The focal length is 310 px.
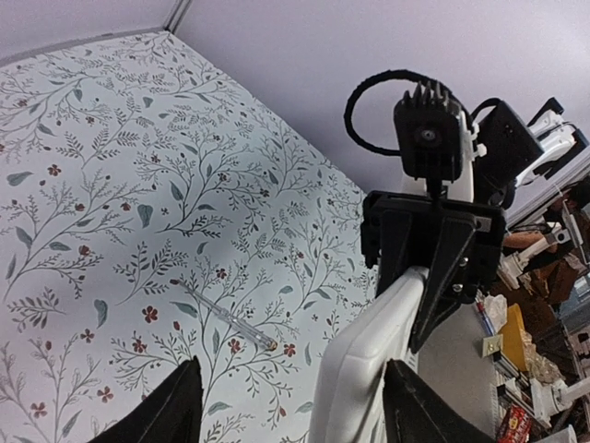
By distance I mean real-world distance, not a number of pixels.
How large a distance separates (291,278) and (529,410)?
88.6cm

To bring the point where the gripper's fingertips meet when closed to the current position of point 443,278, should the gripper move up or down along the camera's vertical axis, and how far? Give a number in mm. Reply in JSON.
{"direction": "up", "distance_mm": 20}

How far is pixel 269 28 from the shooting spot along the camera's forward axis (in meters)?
0.646

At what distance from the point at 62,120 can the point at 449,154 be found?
17.20 inches

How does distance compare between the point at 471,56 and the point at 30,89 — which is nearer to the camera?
the point at 30,89

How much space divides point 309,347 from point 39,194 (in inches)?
14.41

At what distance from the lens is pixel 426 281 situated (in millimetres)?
157

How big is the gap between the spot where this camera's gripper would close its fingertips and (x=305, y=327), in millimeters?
311

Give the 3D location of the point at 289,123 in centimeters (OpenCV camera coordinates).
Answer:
(-0.5, -23.2, 75.6)

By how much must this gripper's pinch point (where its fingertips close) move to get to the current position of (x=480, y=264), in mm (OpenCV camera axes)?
(125, -20, 88)

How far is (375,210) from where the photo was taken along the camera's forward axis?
0.205m

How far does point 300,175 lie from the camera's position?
0.604m

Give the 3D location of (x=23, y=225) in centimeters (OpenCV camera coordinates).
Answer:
(-26.7, 0.8, 23.5)

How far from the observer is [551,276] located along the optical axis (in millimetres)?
3228

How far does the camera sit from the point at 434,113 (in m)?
0.139

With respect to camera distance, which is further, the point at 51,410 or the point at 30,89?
the point at 30,89

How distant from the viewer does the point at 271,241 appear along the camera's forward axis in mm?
446

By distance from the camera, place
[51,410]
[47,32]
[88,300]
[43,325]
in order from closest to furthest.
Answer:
[51,410], [43,325], [88,300], [47,32]

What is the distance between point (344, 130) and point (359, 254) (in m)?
0.318

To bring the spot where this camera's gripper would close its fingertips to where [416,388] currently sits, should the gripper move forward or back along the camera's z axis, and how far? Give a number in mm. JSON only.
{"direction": "back", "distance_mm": 22}

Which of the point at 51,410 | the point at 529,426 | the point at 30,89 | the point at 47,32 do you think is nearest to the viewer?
the point at 51,410

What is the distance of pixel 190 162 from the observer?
1.435ft

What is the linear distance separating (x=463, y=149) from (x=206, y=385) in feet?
0.965

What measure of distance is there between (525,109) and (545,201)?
0.830ft

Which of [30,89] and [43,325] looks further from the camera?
[30,89]

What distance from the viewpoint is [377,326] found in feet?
0.312

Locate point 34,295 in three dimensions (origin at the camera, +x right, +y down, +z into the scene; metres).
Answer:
(-0.231, 0.071, 0.211)
